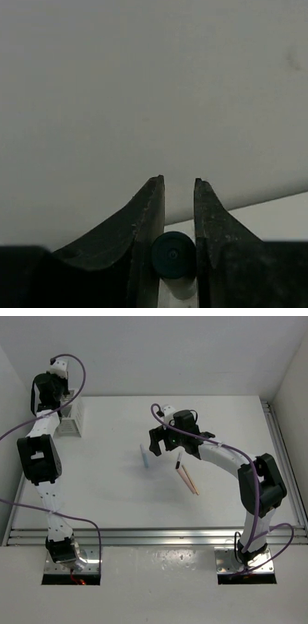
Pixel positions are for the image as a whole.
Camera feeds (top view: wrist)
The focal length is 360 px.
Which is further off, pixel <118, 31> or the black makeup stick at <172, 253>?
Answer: Pixel <118, 31>.
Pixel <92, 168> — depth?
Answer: About 37.3 centimetres.
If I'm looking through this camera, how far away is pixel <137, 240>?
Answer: About 8.6 centimetres.
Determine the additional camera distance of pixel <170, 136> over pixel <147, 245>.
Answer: About 24.5 centimetres.
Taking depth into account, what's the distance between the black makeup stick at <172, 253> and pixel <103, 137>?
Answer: About 23.9 centimetres.
